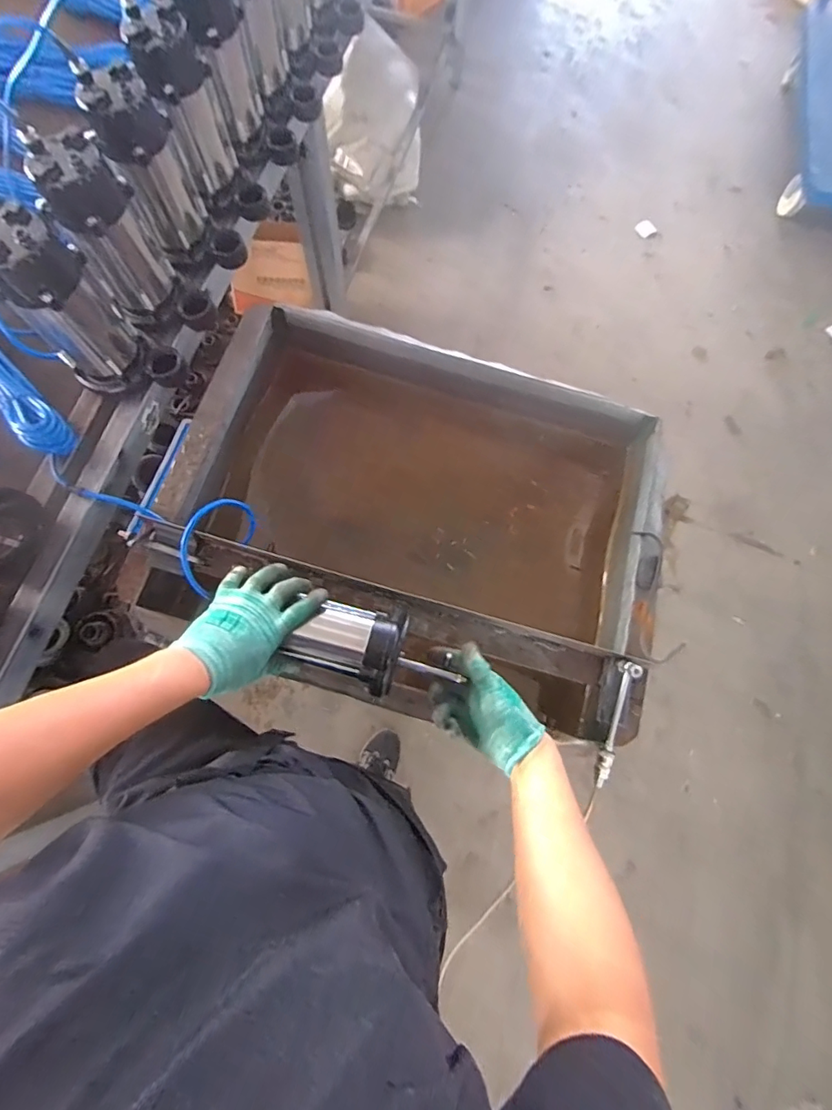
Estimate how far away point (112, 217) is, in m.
0.615
